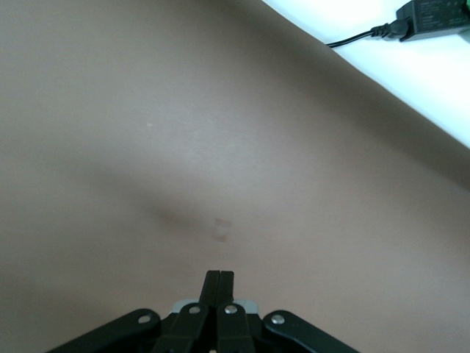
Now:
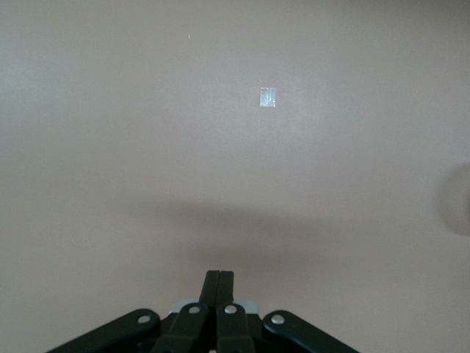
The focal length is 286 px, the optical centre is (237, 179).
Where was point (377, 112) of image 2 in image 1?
[327, 282]
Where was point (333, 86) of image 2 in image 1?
[293, 242]
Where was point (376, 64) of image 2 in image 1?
[342, 233]
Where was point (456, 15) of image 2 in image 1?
[422, 211]
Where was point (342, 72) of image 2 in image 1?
[307, 231]
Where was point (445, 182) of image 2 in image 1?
out of view
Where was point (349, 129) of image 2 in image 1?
[294, 292]
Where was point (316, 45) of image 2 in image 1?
[290, 193]
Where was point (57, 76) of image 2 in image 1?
out of view
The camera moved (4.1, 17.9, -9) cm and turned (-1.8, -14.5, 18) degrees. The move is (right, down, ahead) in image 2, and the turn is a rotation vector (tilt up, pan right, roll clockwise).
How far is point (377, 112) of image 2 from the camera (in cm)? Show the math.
Match in image 1: (327, 282)
Lens distortion: small
Corrected for the turn = (327, 282) rotated by (1.8, 14.5, -18) degrees = (444, 236)
Parallax in y = 236 - 112 = 124 px
Pixels from centre = 236 - 179 = 57 px
Depth = (focal length * move down - pixels from centre * move ahead) / parallax = (286 * 17.9 - 57 * (-9)) / 124 = (5119.4 - (-513)) / 124 = 5632.4 / 124 = 45.4 cm
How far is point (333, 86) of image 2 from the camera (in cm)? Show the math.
Match in image 1: (293, 242)
Lens distortion: small
Corrected for the turn = (293, 242) rotated by (1.8, 14.5, -18) degrees = (390, 204)
Parallax in y = 204 - 86 = 118 px
Pixels from centre = 204 - 179 = 25 px
Depth = (focal length * move down - pixels from centre * move ahead) / parallax = (286 * 17.9 - 25 * (-9)) / 118 = (5119.4 - (-225)) / 118 = 5344.4 / 118 = 45.3 cm
